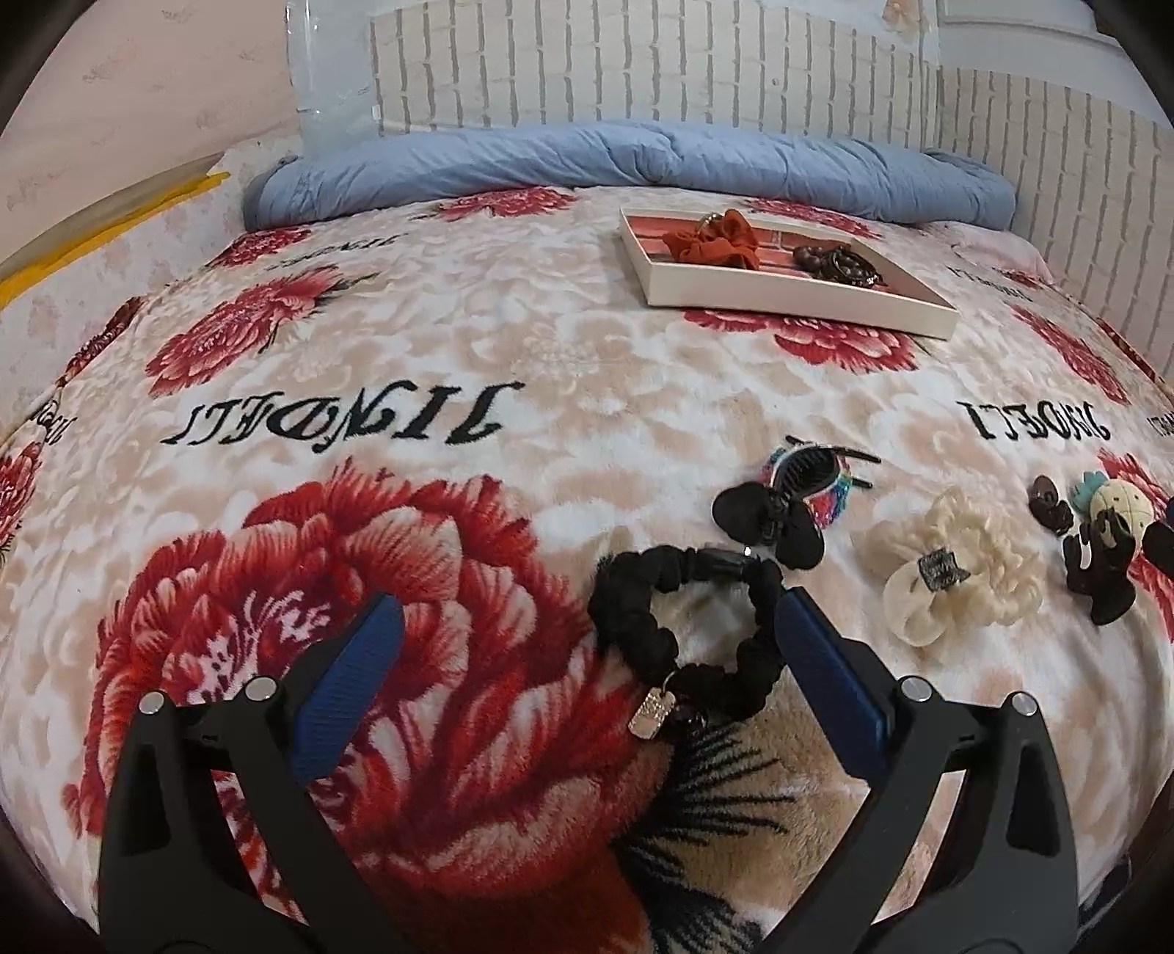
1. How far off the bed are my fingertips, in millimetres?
20 millimeters
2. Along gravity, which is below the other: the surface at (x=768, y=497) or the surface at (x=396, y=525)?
the surface at (x=396, y=525)
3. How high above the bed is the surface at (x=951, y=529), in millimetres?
27 millimeters
